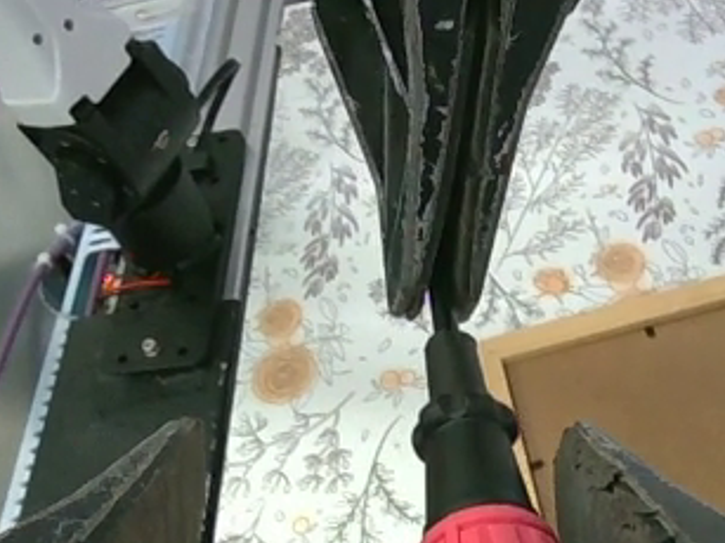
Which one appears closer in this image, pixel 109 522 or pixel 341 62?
pixel 109 522

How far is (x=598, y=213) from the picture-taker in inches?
21.37

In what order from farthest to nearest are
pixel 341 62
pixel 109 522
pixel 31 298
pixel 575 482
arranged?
pixel 31 298, pixel 341 62, pixel 575 482, pixel 109 522

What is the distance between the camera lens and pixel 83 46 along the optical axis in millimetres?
476

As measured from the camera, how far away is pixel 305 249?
1.941 ft

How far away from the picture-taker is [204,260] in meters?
0.592

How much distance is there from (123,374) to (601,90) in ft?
1.150

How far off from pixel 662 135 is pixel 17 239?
447 millimetres

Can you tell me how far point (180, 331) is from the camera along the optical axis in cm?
56.3

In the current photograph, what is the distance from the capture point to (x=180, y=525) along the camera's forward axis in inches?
4.82

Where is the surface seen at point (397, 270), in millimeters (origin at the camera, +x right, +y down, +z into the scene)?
(7, 0, 174)

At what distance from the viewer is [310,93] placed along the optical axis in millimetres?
687

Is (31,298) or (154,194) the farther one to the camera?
(31,298)

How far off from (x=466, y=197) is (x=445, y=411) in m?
0.045

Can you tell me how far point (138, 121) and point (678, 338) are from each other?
12.10 inches

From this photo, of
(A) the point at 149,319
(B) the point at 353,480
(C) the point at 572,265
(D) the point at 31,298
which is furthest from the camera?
(D) the point at 31,298

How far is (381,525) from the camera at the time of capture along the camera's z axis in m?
0.460

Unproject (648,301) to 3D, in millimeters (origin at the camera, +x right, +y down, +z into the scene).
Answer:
(150, 16, 481)

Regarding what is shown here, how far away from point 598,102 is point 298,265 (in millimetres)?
219

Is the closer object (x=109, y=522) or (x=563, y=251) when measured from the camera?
(x=109, y=522)

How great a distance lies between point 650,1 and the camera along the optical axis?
644 millimetres

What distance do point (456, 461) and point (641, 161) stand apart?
1.535 feet

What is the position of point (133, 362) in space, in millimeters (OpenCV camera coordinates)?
(-138, 55, 558)
